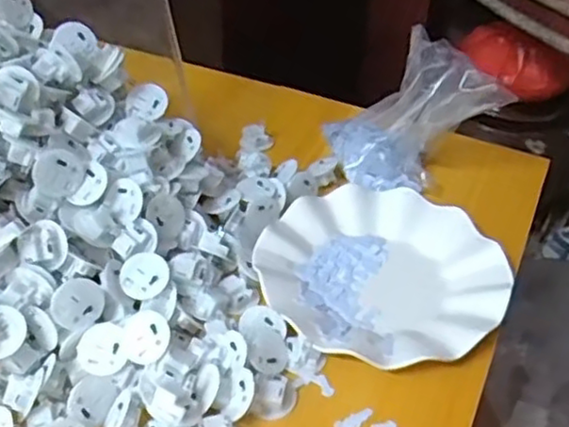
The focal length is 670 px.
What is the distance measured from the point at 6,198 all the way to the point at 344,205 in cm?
25.9

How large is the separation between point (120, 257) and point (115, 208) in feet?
0.119

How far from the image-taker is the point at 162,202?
494mm

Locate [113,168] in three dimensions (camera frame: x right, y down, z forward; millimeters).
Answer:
(-127, -33, 505)

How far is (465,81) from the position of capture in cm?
54.3

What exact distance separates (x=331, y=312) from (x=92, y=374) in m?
0.167

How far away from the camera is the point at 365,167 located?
23.74 inches

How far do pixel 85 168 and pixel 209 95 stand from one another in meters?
0.345

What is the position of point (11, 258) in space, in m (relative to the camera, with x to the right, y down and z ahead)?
(-0.172, 0.029, 0.429)

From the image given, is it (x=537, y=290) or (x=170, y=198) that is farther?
(x=537, y=290)

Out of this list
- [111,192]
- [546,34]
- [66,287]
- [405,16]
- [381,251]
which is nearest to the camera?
[66,287]

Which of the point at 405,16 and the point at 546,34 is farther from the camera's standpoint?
the point at 405,16

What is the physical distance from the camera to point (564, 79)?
1.035 m

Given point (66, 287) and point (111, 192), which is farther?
point (111, 192)

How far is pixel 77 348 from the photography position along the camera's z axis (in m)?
0.431

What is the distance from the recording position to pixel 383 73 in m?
1.447

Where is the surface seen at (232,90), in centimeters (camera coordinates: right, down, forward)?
(-6.0, -14.3, 78.5)

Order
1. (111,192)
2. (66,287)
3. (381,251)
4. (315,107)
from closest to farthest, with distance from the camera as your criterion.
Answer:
(66,287) → (111,192) → (381,251) → (315,107)

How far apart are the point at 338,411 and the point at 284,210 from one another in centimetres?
19.3

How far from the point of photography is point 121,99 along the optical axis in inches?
21.92

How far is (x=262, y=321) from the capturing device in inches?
17.96

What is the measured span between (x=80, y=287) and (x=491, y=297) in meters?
0.286

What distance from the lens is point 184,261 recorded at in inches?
18.43
